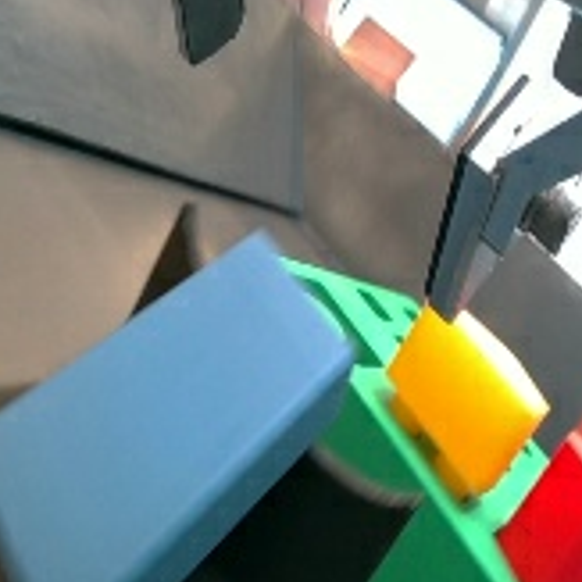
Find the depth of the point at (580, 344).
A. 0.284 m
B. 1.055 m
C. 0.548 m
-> C
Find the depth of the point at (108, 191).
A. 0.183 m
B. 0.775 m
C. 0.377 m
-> C
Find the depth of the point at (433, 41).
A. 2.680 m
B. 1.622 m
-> A
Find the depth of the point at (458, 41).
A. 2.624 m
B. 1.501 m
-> A
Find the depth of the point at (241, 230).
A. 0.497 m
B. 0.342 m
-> A
